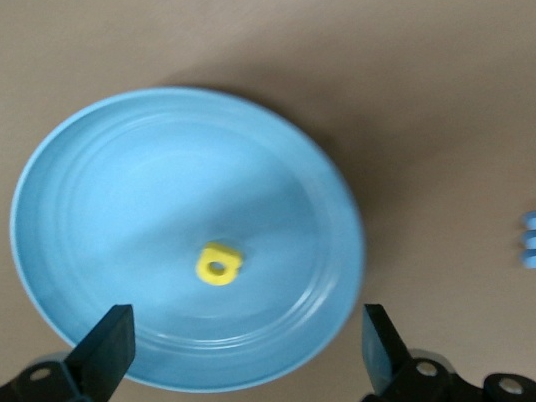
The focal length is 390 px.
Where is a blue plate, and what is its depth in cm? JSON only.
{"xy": [150, 182], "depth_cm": 22.5}
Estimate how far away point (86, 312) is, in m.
0.244
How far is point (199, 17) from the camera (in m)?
0.200
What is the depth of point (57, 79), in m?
0.212
